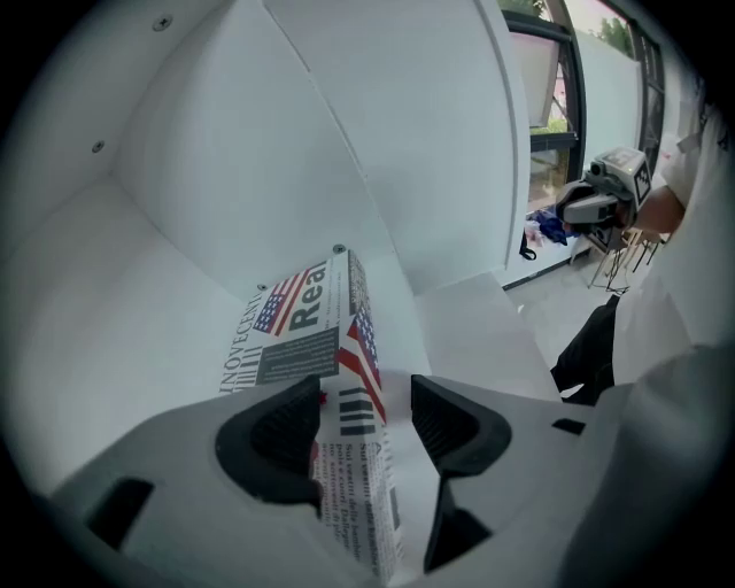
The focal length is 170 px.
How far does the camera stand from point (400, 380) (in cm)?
12.3

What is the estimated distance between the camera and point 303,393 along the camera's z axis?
0.073m

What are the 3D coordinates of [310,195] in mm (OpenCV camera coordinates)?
(-55, -94, 150)

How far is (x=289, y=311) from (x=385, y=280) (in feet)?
0.342

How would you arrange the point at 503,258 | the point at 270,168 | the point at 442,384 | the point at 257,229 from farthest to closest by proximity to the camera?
1. the point at 503,258
2. the point at 257,229
3. the point at 270,168
4. the point at 442,384

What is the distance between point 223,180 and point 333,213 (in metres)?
0.116

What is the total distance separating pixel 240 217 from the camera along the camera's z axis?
151 mm

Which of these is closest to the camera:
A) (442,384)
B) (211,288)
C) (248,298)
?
(442,384)

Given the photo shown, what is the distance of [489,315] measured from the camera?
0.641 meters

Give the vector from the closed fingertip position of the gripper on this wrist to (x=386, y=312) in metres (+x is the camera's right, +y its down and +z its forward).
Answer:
(0.010, -0.035, 0.053)

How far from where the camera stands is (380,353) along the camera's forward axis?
138mm

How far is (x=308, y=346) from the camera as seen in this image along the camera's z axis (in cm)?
13.2

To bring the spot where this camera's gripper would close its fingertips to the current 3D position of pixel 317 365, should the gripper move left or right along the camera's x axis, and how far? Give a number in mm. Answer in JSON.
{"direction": "left", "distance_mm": 46}

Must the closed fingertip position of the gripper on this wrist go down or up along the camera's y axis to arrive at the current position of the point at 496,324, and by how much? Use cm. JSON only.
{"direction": "down", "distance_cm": 7.2}

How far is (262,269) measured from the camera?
0.203 m

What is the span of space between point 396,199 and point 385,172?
0.127 m

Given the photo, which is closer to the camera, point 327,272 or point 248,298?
point 327,272

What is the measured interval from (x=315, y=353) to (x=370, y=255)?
0.131 metres

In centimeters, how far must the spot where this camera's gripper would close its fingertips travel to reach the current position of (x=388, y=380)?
2.2

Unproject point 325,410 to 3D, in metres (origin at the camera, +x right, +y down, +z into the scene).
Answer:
(-0.026, 0.072, 0.093)

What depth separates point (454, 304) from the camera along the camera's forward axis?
0.723m

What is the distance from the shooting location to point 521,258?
86.5 cm

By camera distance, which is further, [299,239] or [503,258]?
[503,258]

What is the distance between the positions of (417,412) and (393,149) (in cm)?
81.1

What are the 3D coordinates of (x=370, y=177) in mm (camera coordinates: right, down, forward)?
(13, -483, 642)

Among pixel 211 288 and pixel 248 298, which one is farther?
pixel 248 298

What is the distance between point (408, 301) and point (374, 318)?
0.037 meters
